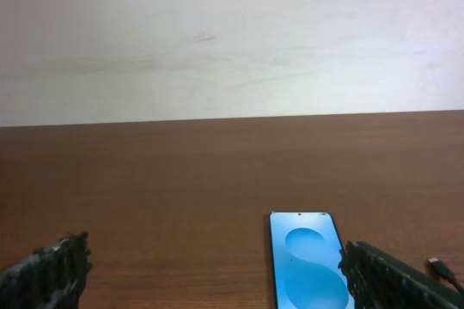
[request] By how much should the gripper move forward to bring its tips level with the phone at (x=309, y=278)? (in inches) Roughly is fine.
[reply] It's 5 in.
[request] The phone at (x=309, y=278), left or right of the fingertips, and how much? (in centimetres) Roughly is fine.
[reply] Something like 9 cm to the right.
